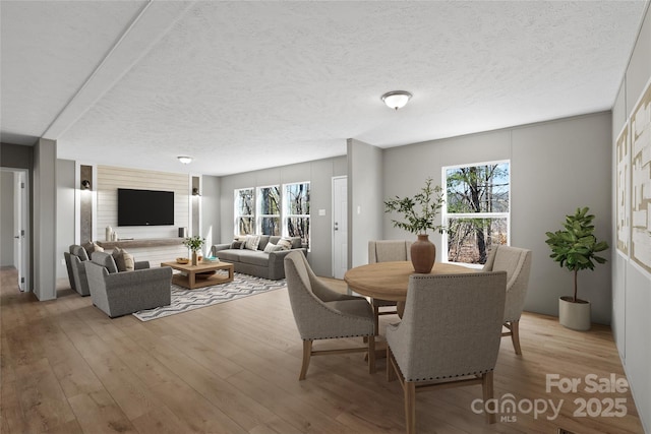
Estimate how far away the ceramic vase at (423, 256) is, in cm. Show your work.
Opposite edges: (423, 233), (423, 274)
Real size ≈ 33.7 cm
Apparent size = 274 - 233 = 41 px
Focal length ≈ 310 px
Depth = focal length × real size / apparent size = 310 × 33.7 / 41 = 254.8 cm
